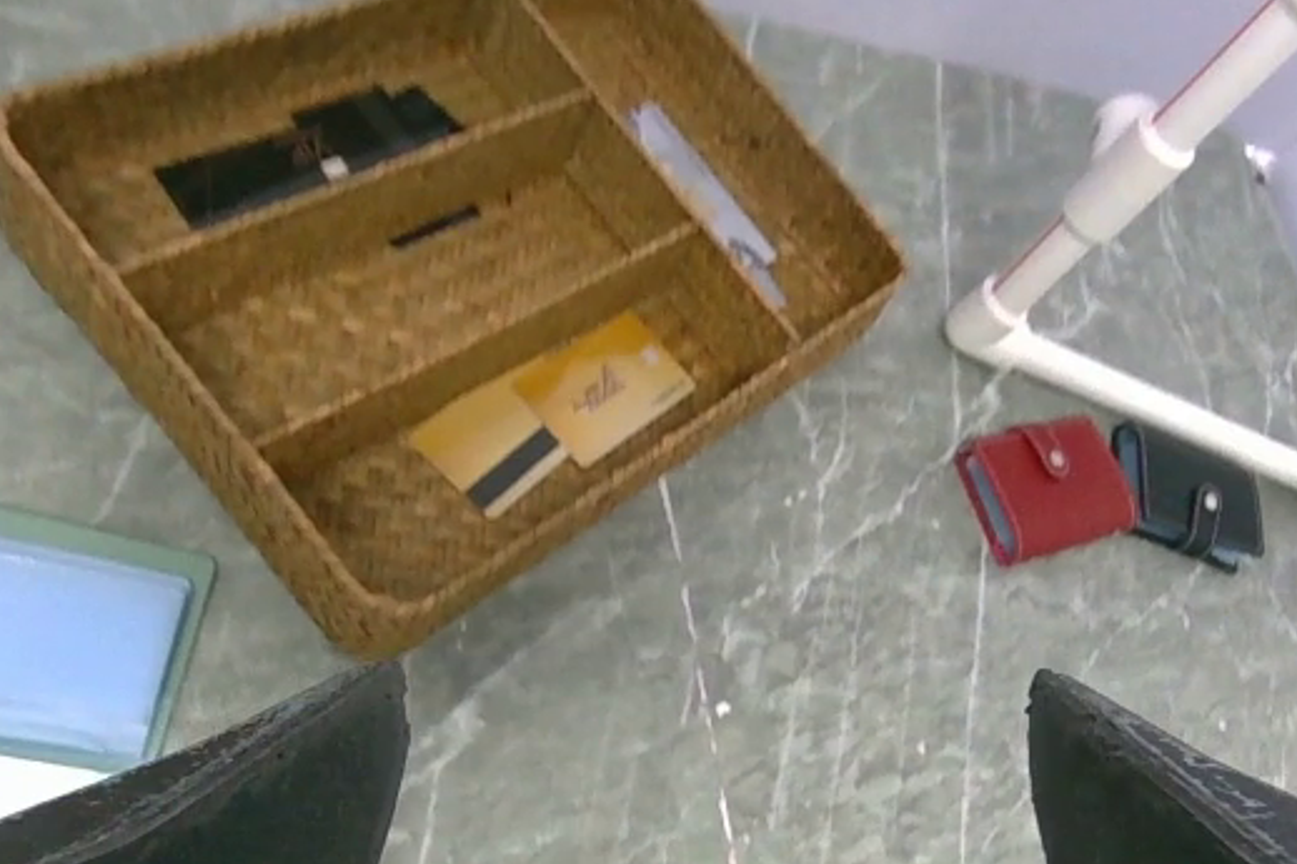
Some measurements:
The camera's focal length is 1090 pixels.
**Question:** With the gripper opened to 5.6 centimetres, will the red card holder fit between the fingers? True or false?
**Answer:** False

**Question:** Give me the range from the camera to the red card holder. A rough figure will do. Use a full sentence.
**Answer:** The camera sees the red card holder at a depth of 63 centimetres.

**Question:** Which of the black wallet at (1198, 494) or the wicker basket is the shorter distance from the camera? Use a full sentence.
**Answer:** Checking the black wallet at (1198, 494) against the wicker basket, the one with less depth is the wicker basket.

